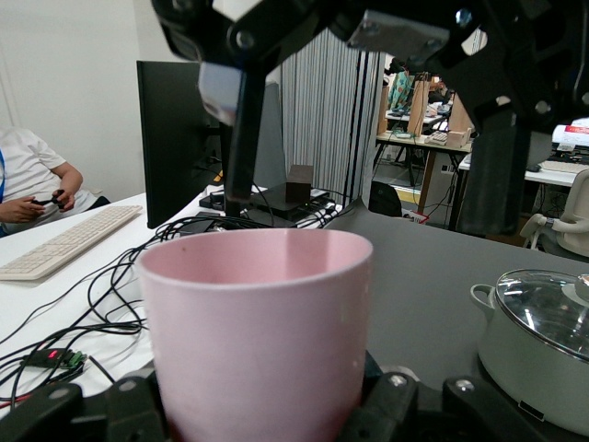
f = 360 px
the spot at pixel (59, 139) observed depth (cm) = 201.8
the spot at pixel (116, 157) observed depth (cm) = 235.2
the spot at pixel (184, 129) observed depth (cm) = 79.7
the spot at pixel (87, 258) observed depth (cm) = 89.6
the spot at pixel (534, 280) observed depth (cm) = 59.8
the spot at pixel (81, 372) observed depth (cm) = 57.1
